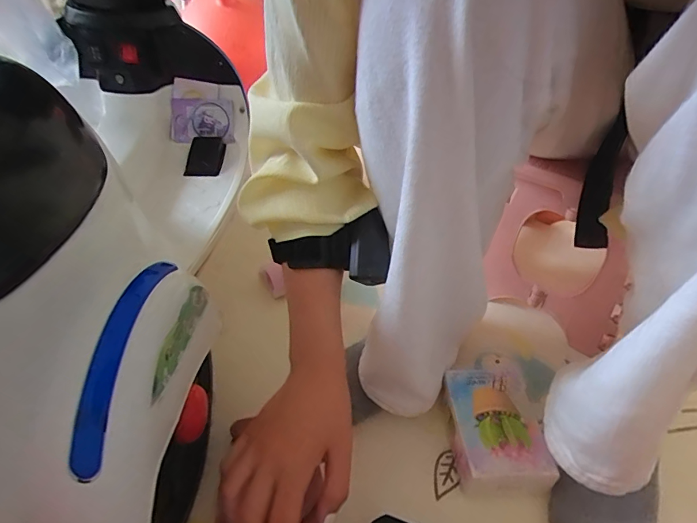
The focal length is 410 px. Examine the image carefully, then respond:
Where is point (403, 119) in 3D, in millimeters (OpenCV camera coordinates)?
(32, -84, 244)

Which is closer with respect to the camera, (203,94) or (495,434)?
(495,434)

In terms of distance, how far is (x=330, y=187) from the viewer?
1.124ft

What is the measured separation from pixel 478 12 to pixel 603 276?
38.2cm

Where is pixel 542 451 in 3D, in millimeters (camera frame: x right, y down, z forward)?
(175, 172, 373)

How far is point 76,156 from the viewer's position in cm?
32.5

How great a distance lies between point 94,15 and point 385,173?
1.584ft

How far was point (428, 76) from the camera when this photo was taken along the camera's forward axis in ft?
0.688

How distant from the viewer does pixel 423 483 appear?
437mm

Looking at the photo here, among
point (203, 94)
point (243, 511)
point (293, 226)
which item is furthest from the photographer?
point (203, 94)

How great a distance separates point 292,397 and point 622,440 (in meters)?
0.231

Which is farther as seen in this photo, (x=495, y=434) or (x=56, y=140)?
(x=495, y=434)

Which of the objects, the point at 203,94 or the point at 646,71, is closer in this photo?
the point at 646,71

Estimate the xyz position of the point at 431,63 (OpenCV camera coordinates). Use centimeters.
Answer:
(4.1, -9.9, 20.6)

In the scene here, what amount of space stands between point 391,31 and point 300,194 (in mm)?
152

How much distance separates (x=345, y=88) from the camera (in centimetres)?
29.0

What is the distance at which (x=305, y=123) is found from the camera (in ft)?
0.979

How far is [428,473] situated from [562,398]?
0.634ft

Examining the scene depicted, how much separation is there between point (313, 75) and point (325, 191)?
0.093 m

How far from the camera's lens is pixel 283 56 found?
27.6 cm

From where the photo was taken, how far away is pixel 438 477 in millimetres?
401

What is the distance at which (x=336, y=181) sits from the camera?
1.142 feet

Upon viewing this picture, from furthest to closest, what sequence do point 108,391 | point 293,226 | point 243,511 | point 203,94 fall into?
point 203,94 → point 293,226 → point 243,511 → point 108,391
